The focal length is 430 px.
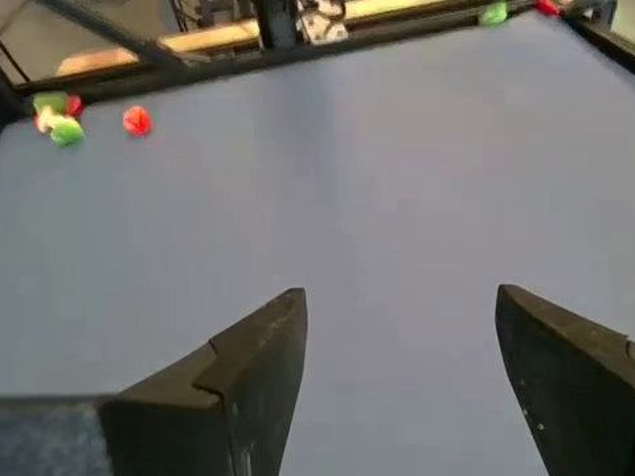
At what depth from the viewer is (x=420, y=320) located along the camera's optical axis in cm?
28.2

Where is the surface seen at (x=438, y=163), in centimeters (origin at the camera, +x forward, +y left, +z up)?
(38.7, -11.2, 6.9)

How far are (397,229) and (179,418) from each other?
30.2 centimetres

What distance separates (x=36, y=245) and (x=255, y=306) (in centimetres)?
22.6

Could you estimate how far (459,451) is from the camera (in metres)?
0.23

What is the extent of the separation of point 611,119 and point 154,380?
469 millimetres

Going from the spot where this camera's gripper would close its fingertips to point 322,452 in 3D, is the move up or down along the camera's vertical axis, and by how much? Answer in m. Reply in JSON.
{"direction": "down", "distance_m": 0.101}

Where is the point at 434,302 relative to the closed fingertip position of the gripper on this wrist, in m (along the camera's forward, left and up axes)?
(0.182, -0.061, -0.026)

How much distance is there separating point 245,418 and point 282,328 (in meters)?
0.02

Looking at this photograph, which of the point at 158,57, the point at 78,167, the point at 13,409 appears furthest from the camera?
the point at 158,57

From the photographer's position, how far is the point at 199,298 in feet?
1.07

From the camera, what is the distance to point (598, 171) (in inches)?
13.66

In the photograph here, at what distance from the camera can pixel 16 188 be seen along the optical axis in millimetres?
468

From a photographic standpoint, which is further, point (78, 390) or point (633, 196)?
point (633, 196)

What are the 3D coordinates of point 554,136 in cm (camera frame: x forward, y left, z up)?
(38.5, -22.4, 9.6)

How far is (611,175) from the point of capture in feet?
1.12

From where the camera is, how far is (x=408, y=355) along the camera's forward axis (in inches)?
10.53

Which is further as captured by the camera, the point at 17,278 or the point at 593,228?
the point at 17,278

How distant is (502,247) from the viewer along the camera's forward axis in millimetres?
310

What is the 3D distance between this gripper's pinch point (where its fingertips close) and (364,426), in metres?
0.16

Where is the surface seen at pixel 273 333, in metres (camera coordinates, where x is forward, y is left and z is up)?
(0.080, 0.008, -0.018)

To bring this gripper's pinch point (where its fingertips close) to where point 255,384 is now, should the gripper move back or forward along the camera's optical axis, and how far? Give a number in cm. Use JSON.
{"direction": "back", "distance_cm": 3.6}

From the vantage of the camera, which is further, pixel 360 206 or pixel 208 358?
pixel 360 206

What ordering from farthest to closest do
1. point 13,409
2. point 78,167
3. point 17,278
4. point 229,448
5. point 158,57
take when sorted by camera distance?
point 158,57 > point 78,167 > point 17,278 > point 229,448 > point 13,409

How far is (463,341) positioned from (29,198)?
17.09 inches

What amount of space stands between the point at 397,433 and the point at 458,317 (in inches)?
3.34

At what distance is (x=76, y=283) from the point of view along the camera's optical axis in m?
0.36
